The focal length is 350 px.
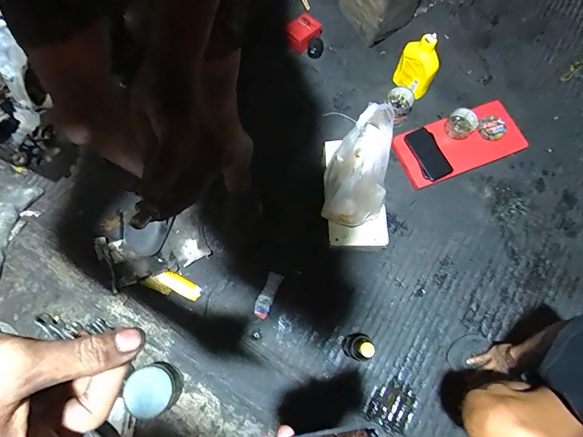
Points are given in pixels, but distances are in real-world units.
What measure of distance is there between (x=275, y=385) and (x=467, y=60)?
3.694 feet

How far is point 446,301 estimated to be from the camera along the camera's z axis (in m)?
0.926

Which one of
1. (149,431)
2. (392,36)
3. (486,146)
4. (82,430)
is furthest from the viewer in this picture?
(392,36)

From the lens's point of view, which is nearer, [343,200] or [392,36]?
[343,200]

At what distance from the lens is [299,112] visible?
3.699 ft

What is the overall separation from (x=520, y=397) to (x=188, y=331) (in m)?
0.711

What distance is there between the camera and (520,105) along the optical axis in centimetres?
113.2

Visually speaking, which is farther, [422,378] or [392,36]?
[392,36]

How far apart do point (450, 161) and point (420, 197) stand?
13.1 cm

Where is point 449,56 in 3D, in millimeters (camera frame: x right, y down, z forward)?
(512, -524, 1130)

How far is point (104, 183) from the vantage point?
103.4 centimetres

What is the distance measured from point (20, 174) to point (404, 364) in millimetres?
1213

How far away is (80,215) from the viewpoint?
1000 millimetres

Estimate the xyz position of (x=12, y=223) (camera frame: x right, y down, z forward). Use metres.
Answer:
(-0.763, 0.015, 0.953)

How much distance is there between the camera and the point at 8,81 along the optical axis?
0.747 meters

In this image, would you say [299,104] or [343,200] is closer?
[343,200]

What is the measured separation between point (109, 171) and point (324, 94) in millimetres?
713

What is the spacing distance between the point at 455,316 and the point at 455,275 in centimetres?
10.8

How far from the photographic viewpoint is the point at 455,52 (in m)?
1.120

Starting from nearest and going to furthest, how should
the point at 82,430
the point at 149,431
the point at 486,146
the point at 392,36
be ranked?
the point at 82,430 → the point at 149,431 → the point at 486,146 → the point at 392,36

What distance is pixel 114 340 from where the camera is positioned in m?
0.199

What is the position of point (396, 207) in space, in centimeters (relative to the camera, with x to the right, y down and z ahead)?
(29.9, -3.0, 99.5)

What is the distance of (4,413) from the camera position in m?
0.164
